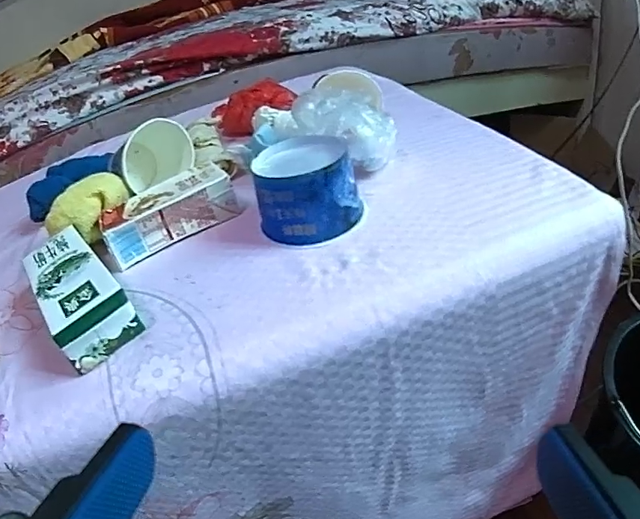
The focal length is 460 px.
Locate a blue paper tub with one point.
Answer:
(308, 191)

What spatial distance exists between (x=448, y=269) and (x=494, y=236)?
4.6 centimetres

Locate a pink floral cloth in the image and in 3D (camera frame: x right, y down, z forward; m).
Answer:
(393, 326), at (0.043, 0.039, 0.263)

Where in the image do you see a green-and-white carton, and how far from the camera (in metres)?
[84,298], 0.251 metres

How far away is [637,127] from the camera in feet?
3.083

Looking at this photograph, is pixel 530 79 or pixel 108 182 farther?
pixel 530 79

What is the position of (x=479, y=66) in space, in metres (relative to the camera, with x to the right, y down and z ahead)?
(0.328, -0.413, 0.866)

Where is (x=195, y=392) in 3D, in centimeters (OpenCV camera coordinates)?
(-6.9, 7.2, 24.0)

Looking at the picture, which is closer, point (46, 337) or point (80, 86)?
point (46, 337)

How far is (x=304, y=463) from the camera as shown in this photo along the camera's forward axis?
299 mm

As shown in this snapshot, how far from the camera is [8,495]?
0.221 m

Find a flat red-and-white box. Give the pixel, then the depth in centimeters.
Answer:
[176,217], 34.8 centimeters

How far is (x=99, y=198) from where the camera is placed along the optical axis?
347 mm

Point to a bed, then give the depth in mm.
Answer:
(281, 19), 777 mm

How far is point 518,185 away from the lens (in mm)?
337

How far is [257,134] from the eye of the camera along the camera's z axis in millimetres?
385

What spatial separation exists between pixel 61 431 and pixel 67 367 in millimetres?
48

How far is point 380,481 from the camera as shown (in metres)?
0.347

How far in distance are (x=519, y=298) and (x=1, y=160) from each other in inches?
31.21

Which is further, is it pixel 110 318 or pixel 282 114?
pixel 282 114

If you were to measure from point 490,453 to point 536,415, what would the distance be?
0.196ft

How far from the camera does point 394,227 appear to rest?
12.48 inches
